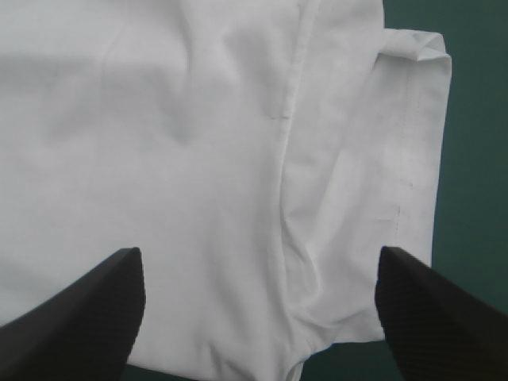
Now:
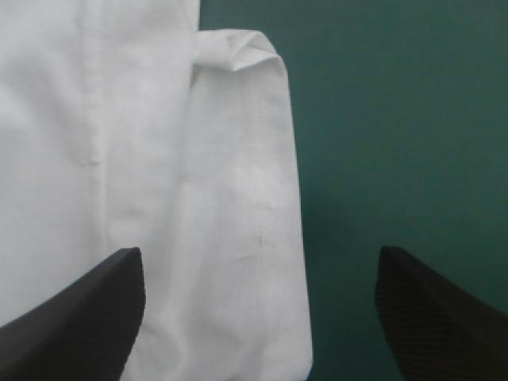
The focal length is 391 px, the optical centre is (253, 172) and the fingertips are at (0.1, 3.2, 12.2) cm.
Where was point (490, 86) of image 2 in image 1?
out of view
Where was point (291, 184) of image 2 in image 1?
[433, 169]
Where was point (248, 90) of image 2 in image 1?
[413, 83]
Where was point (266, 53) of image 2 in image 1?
[439, 53]
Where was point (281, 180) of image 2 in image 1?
[424, 164]
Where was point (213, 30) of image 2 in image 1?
[396, 29]
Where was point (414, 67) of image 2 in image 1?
out of view
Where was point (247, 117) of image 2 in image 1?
[406, 106]
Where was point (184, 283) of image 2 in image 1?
[329, 229]
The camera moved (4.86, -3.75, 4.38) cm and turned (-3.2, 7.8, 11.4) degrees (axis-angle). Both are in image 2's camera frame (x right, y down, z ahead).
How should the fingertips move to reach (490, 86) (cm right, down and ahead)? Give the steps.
Match in image 1: out of view, so can't triangulate
Depth by eye: about 19.1 cm
Right of the camera: about 11.4 cm
Down from the camera: about -4.2 cm
Offset = (right, down, depth) - fingertips = (11.4, -4.2, 19.1) - (0.1, 3.2, 12.2) = (11.3, -7.4, 6.9) cm
If I closed now, would that point be between the fingertips? no
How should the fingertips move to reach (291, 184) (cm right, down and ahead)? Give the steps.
Match in image 1: (433, 169)
Lens distortion: small
With the camera's turn undone = (433, 169) rotated by (3.2, -7.8, -11.4) degrees = (367, 119)
Shift in x = 367 - 291 = 76 px
Pixels from centre = 367 - 253 = 114 px
Depth = (focal length * move right - pixels from centre * move ahead) / shift = (391 * 4.86 - 114 * 4.38) / 76 = (1900.26 - 499.32) / 76 = 1400.94 / 76 = 18.4 cm
Right of the camera = (x - centre x) * depth / focal length = (291 - 253) * 18.4 / 391 = 1.8 cm
Down from the camera = (y - centre y) * depth / focal length = (184 - 172) * 18.4 / 391 = 0.6 cm
Offset = (right, down, depth) - fingertips = (1.8, 0.6, 18.4) - (0.1, 3.2, 12.2) = (1.7, -2.6, 6.2) cm
If I closed now, would that point be between the fingertips? no
